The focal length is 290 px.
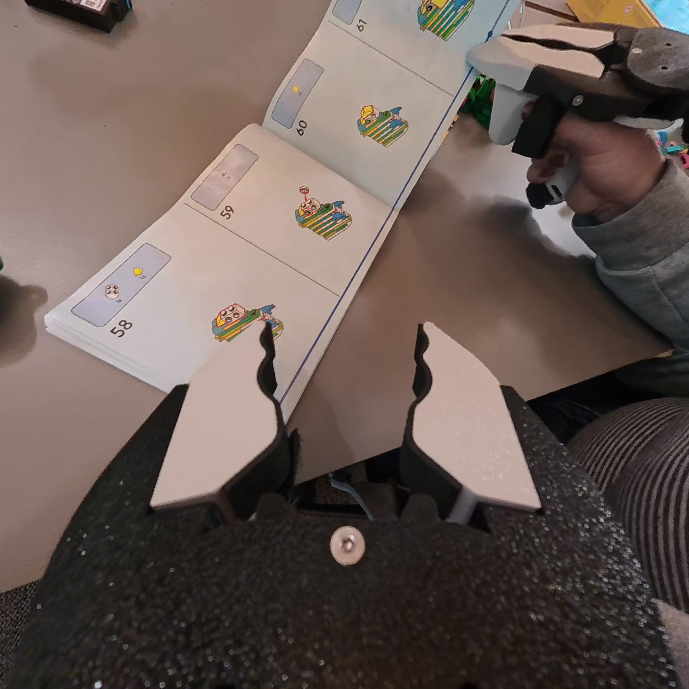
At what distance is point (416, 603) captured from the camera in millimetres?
43

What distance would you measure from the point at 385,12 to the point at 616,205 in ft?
0.781

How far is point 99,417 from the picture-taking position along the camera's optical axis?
13.7 cm

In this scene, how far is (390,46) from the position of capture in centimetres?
22.1

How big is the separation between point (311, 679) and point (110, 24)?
14.54 inches

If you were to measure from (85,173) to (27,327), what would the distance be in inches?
3.95

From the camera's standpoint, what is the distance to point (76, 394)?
0.138m

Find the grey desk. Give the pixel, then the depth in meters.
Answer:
[466, 279], 0.238 meters

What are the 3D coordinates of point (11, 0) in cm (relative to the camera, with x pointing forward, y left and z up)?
(19.9, 22.9, 23.6)

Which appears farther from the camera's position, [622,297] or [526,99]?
[622,297]

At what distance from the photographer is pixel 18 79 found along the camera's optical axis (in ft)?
0.595

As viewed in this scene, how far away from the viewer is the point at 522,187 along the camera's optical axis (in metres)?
0.305

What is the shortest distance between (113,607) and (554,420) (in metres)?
0.391

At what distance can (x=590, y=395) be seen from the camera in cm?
34.3

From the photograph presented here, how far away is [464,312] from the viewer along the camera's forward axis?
0.225m

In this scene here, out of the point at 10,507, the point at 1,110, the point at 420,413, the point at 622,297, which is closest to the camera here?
the point at 420,413

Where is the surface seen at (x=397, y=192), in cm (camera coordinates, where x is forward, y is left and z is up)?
(22.9, -4.2, 12.1)

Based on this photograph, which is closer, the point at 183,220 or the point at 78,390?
the point at 78,390
